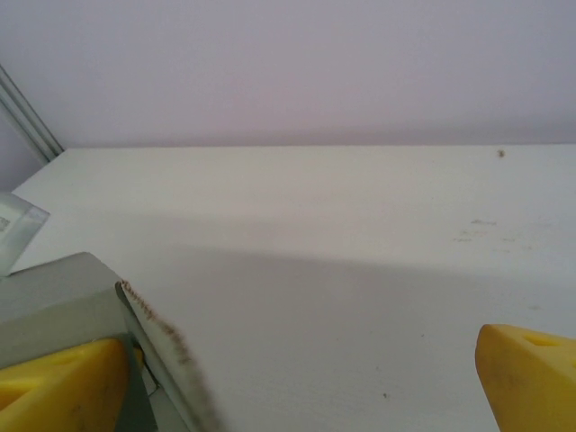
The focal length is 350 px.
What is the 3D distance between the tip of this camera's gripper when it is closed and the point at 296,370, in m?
0.200

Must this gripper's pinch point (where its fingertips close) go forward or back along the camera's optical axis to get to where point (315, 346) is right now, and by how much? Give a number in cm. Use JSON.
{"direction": "forward", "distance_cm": 19.1}

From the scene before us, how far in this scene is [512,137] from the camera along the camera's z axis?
0.426 m

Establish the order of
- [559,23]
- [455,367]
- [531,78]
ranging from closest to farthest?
[455,367] < [559,23] < [531,78]

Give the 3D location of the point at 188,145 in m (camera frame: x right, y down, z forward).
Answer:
(-0.164, -0.113, 0.569)

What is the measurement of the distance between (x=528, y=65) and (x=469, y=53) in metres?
0.061

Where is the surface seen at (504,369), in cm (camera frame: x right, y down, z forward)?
(5.1, 3.6, 8.2)

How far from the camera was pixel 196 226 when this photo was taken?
431 mm

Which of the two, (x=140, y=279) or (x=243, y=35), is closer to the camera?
(x=140, y=279)

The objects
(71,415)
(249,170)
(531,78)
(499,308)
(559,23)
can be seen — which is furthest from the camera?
(249,170)

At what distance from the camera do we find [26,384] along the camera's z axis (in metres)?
0.072

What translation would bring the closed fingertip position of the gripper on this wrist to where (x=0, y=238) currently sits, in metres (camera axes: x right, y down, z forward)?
(-0.134, -0.025, 0.067)

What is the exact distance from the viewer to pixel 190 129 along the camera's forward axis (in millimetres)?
542

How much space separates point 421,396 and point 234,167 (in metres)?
0.371

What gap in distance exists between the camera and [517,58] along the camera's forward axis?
14.35 inches

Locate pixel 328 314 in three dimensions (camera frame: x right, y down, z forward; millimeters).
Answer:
(34, 86, 304)

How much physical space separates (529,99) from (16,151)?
2.594 feet

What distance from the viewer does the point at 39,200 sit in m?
0.561

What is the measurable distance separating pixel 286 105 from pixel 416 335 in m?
0.332

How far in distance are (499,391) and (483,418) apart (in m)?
0.182

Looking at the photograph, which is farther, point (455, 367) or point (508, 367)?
point (455, 367)

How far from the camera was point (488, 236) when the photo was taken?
1.075 feet

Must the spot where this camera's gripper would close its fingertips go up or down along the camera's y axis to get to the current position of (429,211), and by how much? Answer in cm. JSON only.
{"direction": "up", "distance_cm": 3.9}

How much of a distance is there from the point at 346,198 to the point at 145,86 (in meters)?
0.336

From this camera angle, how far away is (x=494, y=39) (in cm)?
35.8

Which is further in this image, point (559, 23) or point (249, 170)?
point (249, 170)

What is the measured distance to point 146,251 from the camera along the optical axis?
416mm
